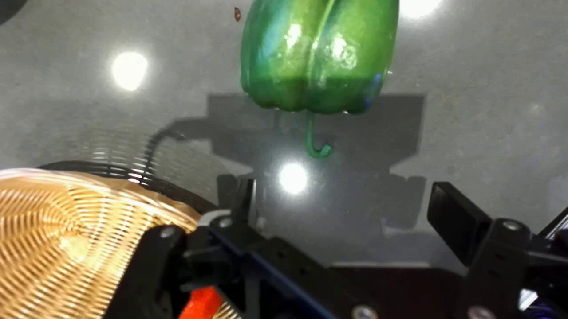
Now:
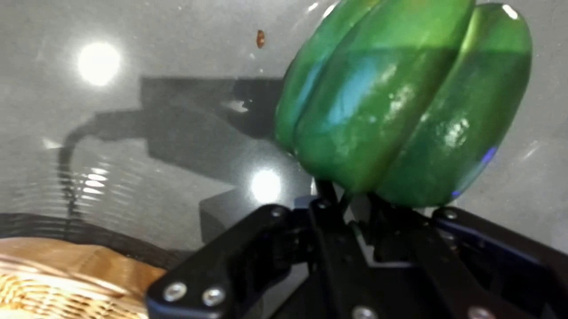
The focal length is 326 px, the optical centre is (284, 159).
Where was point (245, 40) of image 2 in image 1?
[226, 16]
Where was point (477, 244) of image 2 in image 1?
on the gripper
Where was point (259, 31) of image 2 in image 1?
[235, 8]
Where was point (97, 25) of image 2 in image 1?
[120, 15]
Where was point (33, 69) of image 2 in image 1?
[79, 53]
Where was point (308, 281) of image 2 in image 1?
on the gripper
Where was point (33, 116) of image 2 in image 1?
[82, 87]
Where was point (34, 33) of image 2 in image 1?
[78, 26]
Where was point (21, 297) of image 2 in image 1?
[84, 225]
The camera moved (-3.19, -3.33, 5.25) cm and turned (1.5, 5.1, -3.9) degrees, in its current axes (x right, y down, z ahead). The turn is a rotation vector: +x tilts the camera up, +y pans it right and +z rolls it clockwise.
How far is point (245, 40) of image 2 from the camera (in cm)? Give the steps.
In image 1: (226, 16)
Lens distortion: small
Without the rotation = (226, 16) rotated by (-1.5, -5.1, 3.9) degrees = (206, 19)
Parallax in x = 206 − 245 = -39 px
Pixels from centre = 206 − 284 = -78 px
Depth = (focal length × move right − pixels from centre × move ahead) / parallax = (326 × (-3.19) − (-78) × 5.25) / (-39) = (-1039.94 − (-409.5)) / (-39) = -630.44 / (-39) = 16.2 cm
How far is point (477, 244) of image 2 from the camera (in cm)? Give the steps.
In image 1: it moves with the camera, so can't triangulate
Depth by eye ≈ 10.8 cm
